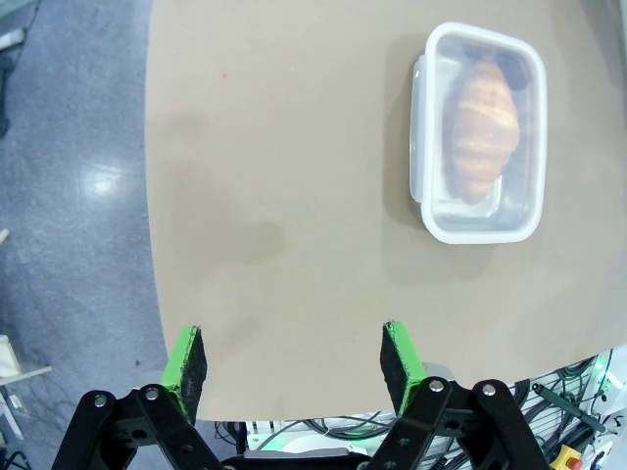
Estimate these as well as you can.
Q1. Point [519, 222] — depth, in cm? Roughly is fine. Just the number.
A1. 36

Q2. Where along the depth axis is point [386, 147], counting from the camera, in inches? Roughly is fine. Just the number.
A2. 13

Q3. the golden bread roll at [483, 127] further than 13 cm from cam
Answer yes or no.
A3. Yes.

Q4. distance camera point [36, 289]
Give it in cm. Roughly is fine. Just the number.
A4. 113

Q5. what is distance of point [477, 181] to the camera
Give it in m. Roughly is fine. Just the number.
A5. 0.34

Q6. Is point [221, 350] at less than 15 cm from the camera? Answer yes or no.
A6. No.

